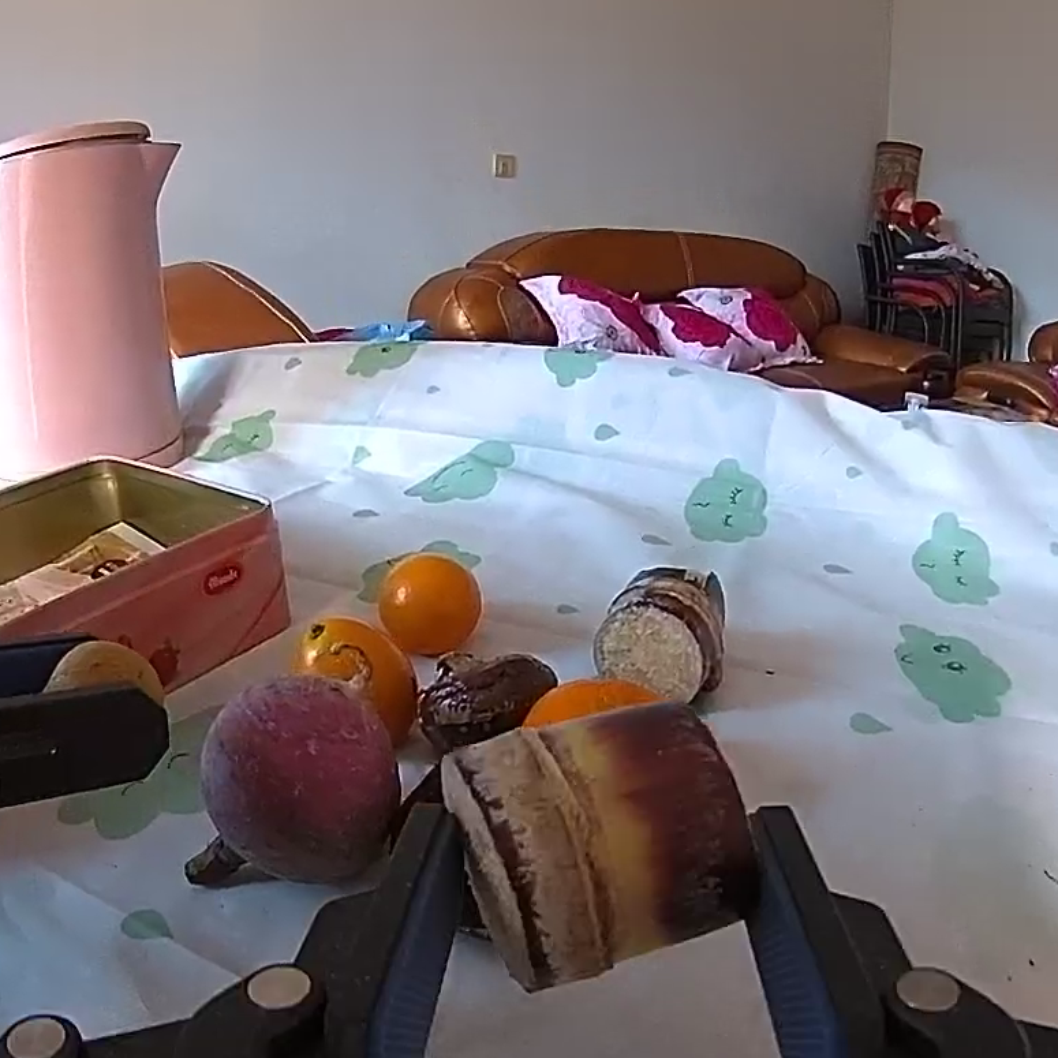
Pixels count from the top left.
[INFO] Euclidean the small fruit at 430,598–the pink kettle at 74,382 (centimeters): 32.0
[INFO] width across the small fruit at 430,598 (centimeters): 3.6
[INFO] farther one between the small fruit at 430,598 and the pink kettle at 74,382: pink kettle
